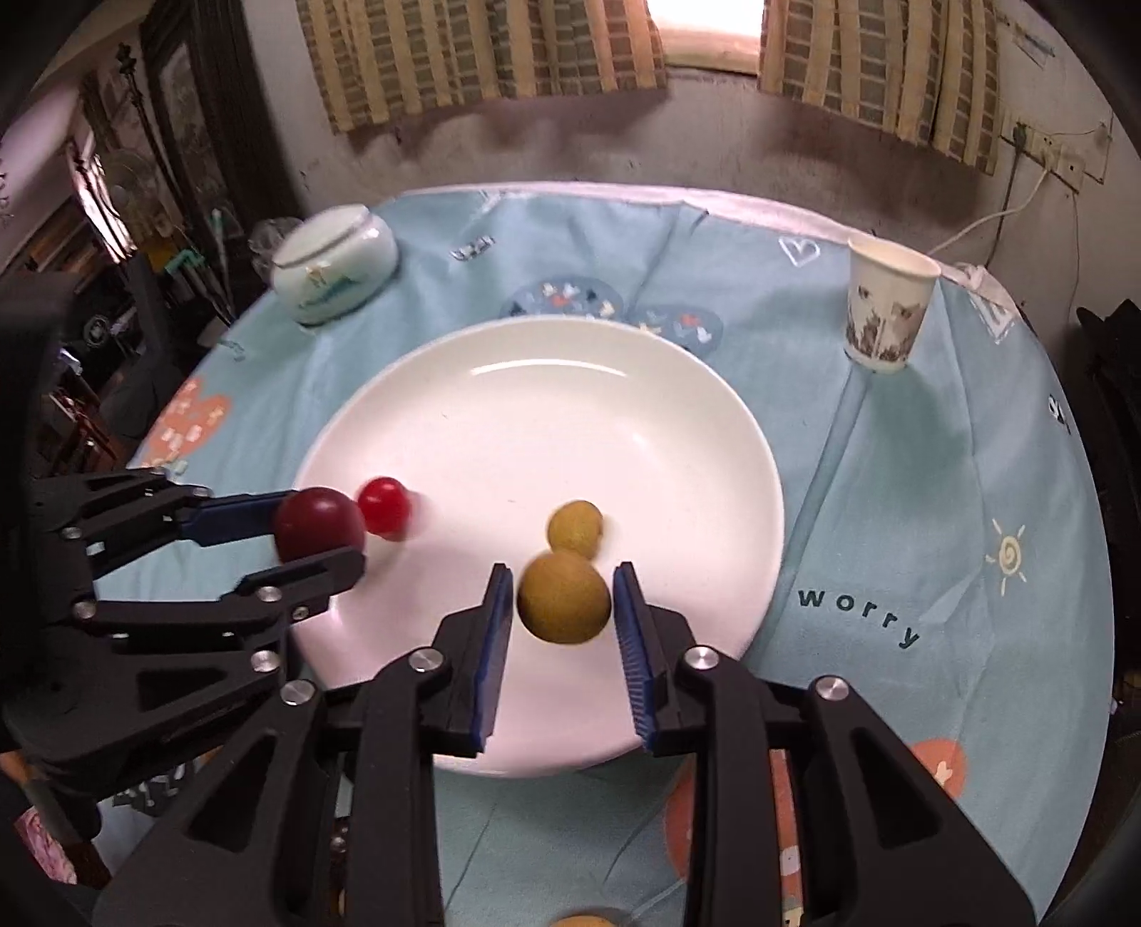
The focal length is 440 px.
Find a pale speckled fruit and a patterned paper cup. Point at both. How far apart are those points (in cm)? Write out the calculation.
Pale speckled fruit: pixel (564, 597), depth ≈ 10.9 cm
Patterned paper cup: pixel (893, 278), depth ≈ 19.7 cm
Offset across the image ≈ 25.3 cm
Depth offset = 19.7 - 10.9 = 8.8 cm
Total distance = sqrt(offset across the image^2 + depth offset^2) = sqrt(25.3^2 + 8.8^2) = 26.8 cm
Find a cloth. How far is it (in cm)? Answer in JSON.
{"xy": [928, 516], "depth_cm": 18.5}
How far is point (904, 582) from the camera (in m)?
0.170
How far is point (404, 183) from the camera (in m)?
1.013
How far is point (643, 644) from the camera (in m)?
0.084
